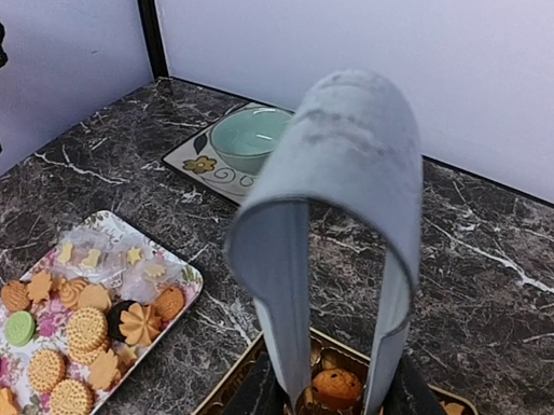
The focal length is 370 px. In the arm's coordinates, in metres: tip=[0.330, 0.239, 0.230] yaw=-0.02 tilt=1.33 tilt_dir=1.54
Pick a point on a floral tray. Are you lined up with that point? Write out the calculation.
Floral tray: at (49, 326)
Going straight down, the gripper lands at: (334, 369)
Offset right in the picture ≈ -0.305 m
Offset up in the picture ≈ 0.094 m
Picture right, in the arm's axes = (cos(yaw), sin(yaw)) = (cos(-0.02), sin(-0.02)) = (1.000, -0.020)
Picture up, in the arm's axes = (-sin(yaw), cos(yaw)) = (0.020, 1.000)
Move = offset right × picture right + offset up × picture up = -0.305 × (1.000, -0.020) + 0.094 × (0.020, 1.000) = (-0.303, 0.100) m
Goal = tip + move = (0.330, 0.239) + (-0.303, 0.100) = (0.027, 0.339) m
Length of the move = √((-0.303)² + 0.100²) = 0.319 m
Lined up (within 0.02 m)? 0.319 ≥ 0.02, so no
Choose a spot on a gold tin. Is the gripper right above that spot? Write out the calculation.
Gold tin: at (329, 353)
Going straight down, the gripper lands at: (334, 369)
Offset right in the picture ≈ 0.002 m
Offset up in the picture ≈ 0.083 m
Picture right, in the arm's axes = (cos(yaw), sin(yaw)) = (cos(-0.02), sin(-0.02)) = (1.000, -0.020)
Picture up, in the arm's axes = (-sin(yaw), cos(yaw)) = (0.020, 1.000)
Move = offset right × picture right + offset up × picture up = 0.002 × (1.000, -0.020) + 0.083 × (0.020, 1.000) = (0.004, 0.083) m
Goal = tip + move = (0.330, 0.239) + (0.004, 0.083) = (0.334, 0.322) m
Length of the move = √(0.004² + 0.083²) = 0.083 m
Lined up (within 0.02 m)? 0.083 ≥ 0.02, so no
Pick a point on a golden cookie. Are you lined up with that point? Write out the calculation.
Golden cookie: at (70, 397)
Going straight down, the gripper lands at: (334, 369)
Offset right in the picture ≈ -0.235 m
Offset up in the picture ≈ 0.021 m, after correcting for the viewing angle (in raw pixels, the point is below the landing spot)
Picture right, in the arm's axes = (cos(yaw), sin(yaw)) = (cos(-0.02), sin(-0.02)) = (1.000, -0.020)
Picture up, in the arm's axes = (-sin(yaw), cos(yaw)) = (0.020, 1.000)
Move = offset right × picture right + offset up × picture up = -0.235 × (1.000, -0.020) + 0.021 × (0.020, 1.000) = (-0.235, 0.026) m
Goal = tip + move = (0.330, 0.239) + (-0.235, 0.026) = (0.095, 0.265) m
Length of the move = √((-0.235)² + 0.026²) = 0.236 m
Lined up (within 0.02 m)? 0.236 ≥ 0.02, so no
